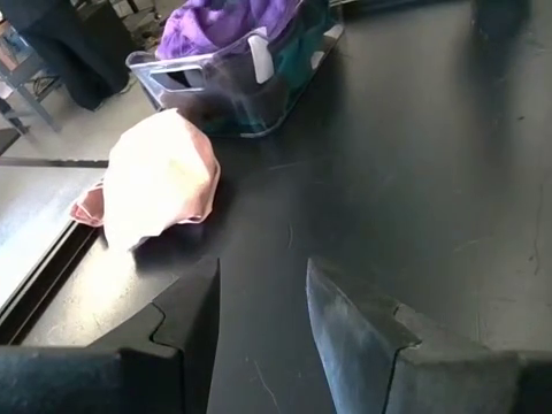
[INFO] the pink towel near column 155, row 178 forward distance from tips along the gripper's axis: 9.3 in.
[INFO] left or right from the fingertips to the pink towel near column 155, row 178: Left.
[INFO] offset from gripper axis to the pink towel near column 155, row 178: 3.3 in left / 1.4 in down.
